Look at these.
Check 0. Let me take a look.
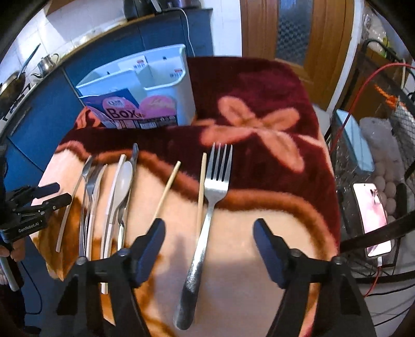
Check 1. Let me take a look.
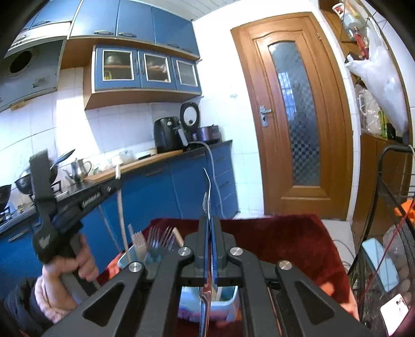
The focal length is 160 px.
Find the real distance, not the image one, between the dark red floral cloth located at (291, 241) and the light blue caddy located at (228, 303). 0.244m
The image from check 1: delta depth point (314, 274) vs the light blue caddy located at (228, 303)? 0.054m
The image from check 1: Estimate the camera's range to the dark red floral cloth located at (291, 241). 0.330m
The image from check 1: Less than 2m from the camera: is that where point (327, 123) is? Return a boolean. True
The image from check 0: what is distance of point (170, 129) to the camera 0.224m
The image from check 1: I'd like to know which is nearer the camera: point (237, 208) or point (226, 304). Point (226, 304)
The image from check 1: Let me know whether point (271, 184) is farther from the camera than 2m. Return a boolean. False
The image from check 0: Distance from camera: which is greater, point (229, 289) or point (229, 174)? Point (229, 174)
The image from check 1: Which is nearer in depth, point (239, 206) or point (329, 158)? Point (329, 158)
